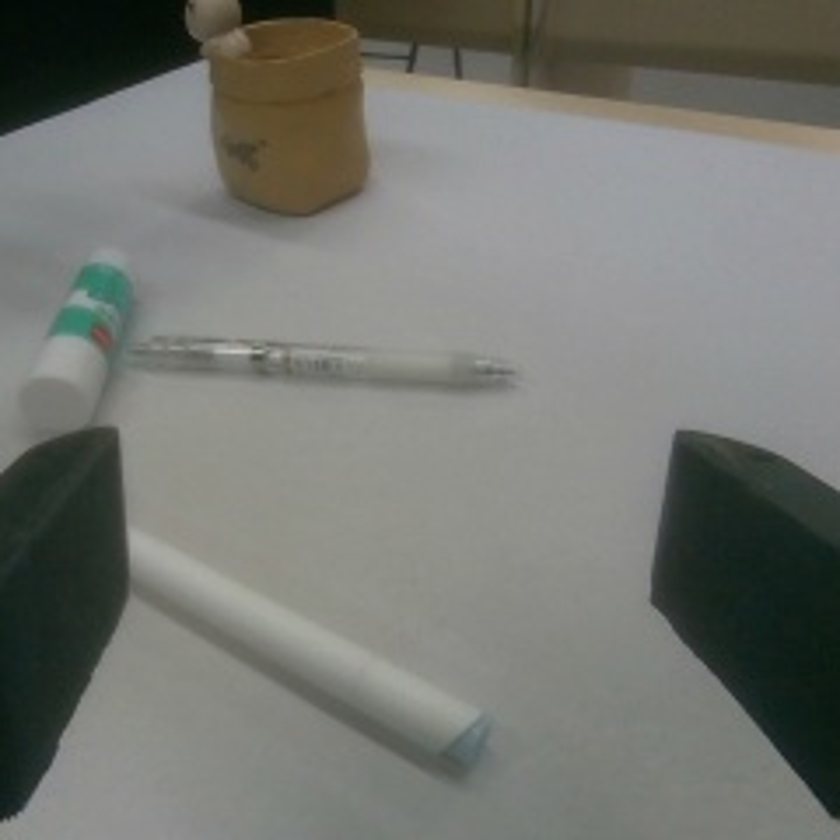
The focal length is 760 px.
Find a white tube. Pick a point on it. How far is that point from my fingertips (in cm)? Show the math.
Where the fingertips would meet: at (381, 464), depth ≈ 11.2 cm
White tube: at (299, 649), depth ≈ 18.4 cm
Ahead = object depth − fingertip depth = 18.4 − 11.2 = 7.2 cm
Right of the fingertips ≈ -1.4 cm
Down from the fingertips ≈ 4.9 cm
Straight-line distance = √(ahead² + right² + down²) = √(7.2² + (-1.4)² + 4.9²) = 8.8 cm
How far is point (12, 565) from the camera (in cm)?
6.7
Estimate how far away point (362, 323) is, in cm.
30.9
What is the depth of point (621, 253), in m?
0.331
